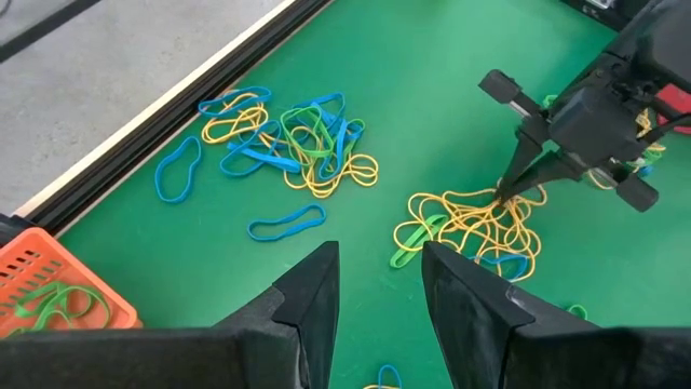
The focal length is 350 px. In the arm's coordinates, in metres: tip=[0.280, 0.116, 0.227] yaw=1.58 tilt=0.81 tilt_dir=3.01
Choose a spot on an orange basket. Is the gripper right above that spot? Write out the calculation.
Orange basket: at (37, 263)
Spot straight below the gripper: (324, 328)
Gap right in the picture: about -0.234 m
Gap up in the picture: about 0.042 m
Picture right, in the arm's axes = (cos(yaw), sin(yaw)) = (cos(1.58), sin(1.58)) = (-0.009, 1.000)
Picture up, in the arm's axes = (-sin(yaw), cos(yaw)) = (-1.000, -0.009)
Move = gap right * picture right + gap up * picture up = -0.234 * (-0.009, 1.000) + 0.042 * (-1.000, -0.009) = (-0.040, -0.234) m
Target = tip + move = (0.280, 0.116) + (-0.040, -0.234) = (0.240, -0.118) m
Distance to move = sqrt((-0.040)^2 + (-0.234)^2) = 0.237 m
Lined up (within 0.02 m)? 0.237 >= 0.02, so no
